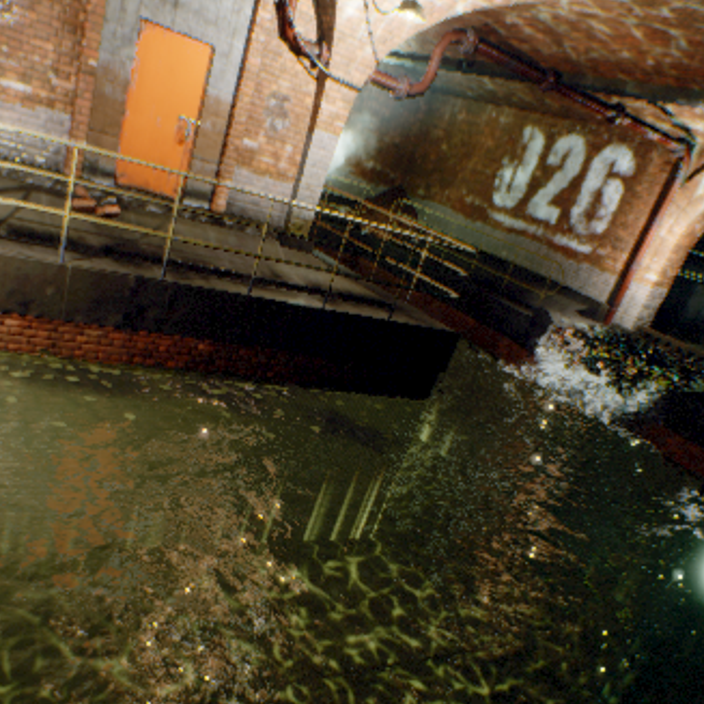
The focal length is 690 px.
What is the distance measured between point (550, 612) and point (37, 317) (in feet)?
36.8

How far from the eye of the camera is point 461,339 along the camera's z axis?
1827 centimetres

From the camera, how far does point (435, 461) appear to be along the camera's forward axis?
18470mm

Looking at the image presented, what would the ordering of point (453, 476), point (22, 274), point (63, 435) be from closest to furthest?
point (22, 274), point (63, 435), point (453, 476)

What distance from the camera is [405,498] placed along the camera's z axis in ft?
56.2

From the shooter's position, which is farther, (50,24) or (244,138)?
(244,138)

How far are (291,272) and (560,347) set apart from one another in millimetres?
7292

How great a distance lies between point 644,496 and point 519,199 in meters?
9.93

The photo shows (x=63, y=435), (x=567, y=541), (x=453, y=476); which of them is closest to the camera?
(x=63, y=435)

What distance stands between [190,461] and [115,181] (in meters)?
4.21

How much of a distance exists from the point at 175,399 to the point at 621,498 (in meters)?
9.57

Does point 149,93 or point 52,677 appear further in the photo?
point 149,93

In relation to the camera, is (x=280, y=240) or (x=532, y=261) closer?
(x=280, y=240)

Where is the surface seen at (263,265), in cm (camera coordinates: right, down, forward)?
(-142, -127, 1125)

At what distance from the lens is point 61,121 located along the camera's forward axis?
9.85m

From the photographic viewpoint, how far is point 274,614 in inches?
424

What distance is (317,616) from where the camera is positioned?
1119 cm

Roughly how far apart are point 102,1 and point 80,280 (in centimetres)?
370

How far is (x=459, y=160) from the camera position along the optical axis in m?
23.0

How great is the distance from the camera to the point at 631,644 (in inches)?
416

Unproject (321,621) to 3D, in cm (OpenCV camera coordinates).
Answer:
(-51, 462, 1117)

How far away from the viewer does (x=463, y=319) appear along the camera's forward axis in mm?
18684

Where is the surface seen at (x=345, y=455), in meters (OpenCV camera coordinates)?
(-0.12, 1.85, 11.85)
